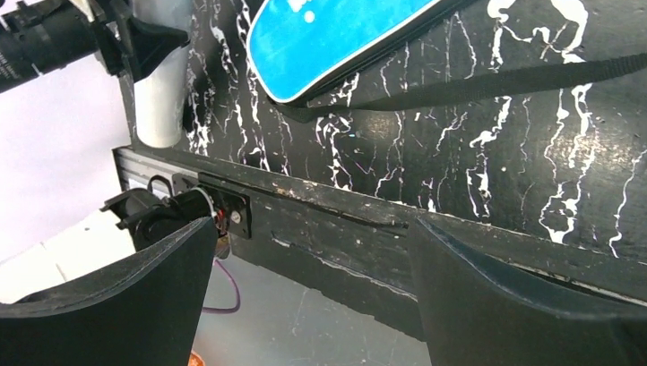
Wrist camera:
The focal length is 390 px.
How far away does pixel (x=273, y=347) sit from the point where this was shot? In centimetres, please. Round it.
63
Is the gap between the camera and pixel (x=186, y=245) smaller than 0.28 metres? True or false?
true
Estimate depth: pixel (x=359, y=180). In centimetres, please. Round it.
42
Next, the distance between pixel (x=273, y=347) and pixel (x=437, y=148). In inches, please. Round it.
18
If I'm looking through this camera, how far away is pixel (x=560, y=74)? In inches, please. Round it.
11
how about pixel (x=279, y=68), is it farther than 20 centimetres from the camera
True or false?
true
